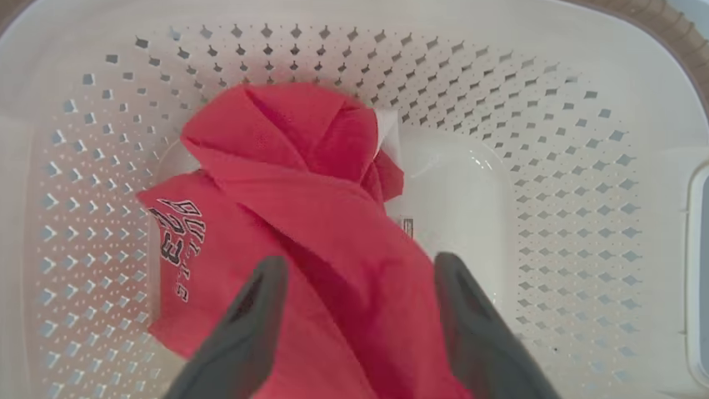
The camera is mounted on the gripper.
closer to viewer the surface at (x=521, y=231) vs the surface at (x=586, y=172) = surface at (x=586, y=172)
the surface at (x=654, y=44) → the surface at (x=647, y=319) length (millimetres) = 108
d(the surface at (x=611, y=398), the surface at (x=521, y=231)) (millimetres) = 92
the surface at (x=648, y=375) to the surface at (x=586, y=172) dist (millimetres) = 92
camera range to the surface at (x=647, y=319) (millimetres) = 160
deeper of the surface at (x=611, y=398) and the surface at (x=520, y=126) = surface at (x=520, y=126)
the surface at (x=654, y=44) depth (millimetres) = 148
